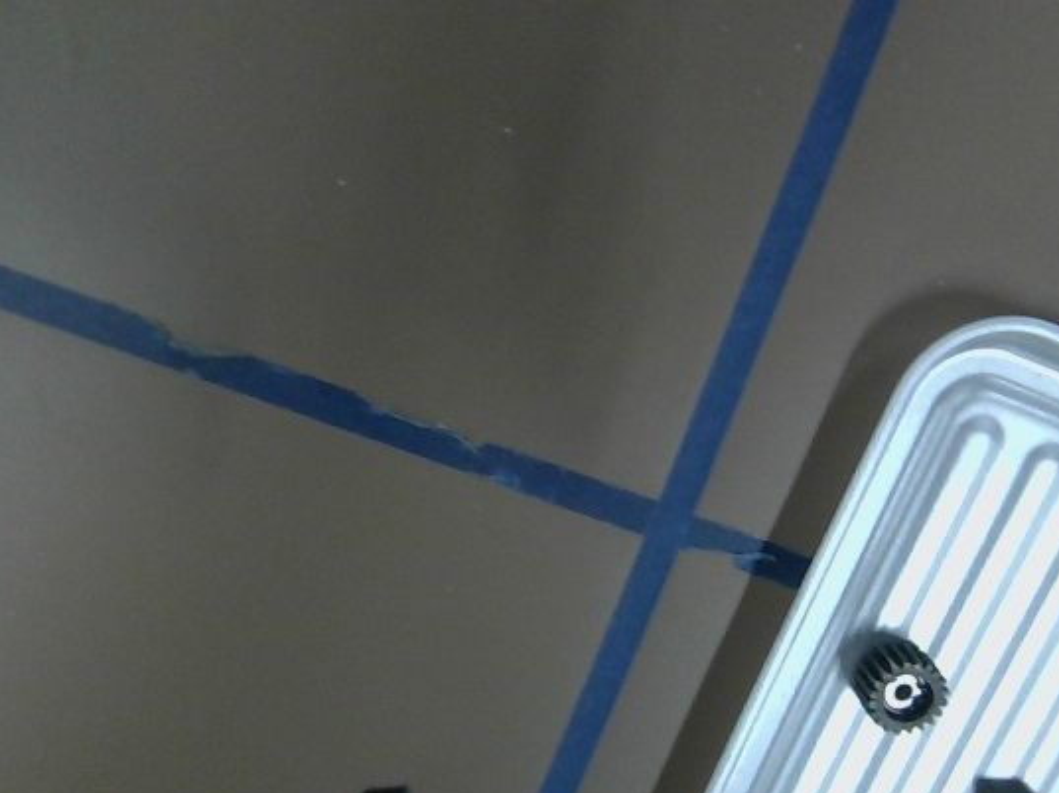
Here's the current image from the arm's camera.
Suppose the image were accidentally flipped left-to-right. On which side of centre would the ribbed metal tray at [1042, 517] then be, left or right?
left
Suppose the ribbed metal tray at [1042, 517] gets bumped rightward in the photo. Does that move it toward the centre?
no
